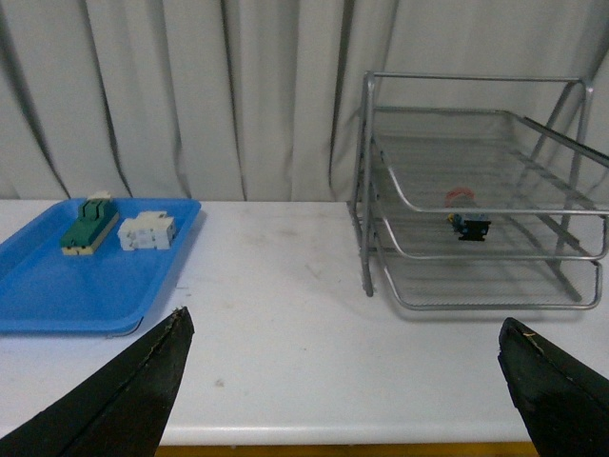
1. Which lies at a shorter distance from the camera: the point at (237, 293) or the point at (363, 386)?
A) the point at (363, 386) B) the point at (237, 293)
A
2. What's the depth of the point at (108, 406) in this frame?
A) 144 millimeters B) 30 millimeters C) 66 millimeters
C
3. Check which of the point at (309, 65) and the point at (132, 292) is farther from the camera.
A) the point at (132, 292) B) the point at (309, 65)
B
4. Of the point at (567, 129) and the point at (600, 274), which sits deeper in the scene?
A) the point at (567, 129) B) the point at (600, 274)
A
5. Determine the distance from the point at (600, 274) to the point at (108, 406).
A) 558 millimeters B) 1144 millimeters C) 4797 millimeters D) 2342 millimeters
A
